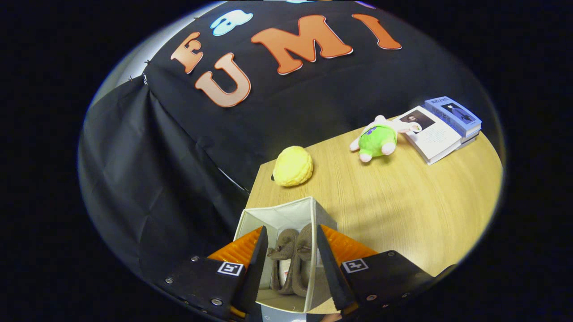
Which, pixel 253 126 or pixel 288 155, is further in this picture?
pixel 253 126

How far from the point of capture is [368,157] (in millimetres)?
411

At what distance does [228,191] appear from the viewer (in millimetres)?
926

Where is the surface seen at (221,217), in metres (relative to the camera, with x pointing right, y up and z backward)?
(-0.431, -0.366, -0.801)

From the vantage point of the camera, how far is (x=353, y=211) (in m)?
0.355

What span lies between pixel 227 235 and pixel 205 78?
1.070 m

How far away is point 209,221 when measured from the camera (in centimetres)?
71.3

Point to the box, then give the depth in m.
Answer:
(286, 217), 0.312 m

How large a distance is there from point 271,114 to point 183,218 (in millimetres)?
787

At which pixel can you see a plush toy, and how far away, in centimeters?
(378,138), 36.4 centimeters

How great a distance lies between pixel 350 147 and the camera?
51.9 centimetres

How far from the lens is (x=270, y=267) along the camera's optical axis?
290mm

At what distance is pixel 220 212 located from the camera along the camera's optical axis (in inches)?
32.07

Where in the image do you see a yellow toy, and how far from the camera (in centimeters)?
[293,166], 49.0 centimeters

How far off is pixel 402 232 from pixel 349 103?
0.625 meters

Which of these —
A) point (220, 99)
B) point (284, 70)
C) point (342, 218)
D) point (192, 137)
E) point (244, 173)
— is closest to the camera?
point (342, 218)

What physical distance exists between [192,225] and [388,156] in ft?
3.207

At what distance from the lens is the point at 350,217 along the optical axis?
34.7cm

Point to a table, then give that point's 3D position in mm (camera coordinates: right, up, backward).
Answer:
(403,205), at (285, -113, -278)

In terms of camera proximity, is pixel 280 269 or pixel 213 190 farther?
pixel 213 190

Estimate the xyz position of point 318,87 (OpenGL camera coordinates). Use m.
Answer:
(0.125, 0.405, -0.558)
